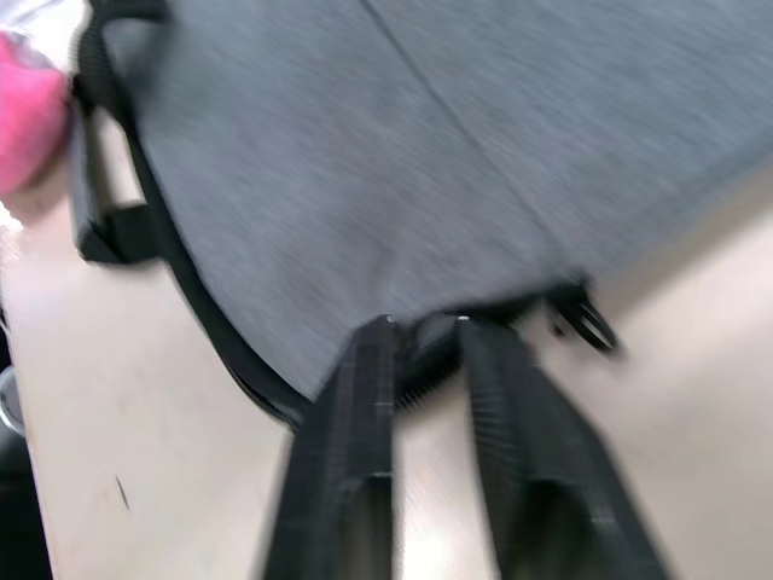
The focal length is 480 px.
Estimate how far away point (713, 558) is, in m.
0.088
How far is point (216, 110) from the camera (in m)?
0.164
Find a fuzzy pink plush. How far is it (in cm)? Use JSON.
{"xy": [33, 93], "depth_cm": 20.7}
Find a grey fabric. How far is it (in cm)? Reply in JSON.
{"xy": [404, 157], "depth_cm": 12.1}
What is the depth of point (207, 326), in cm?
14.9
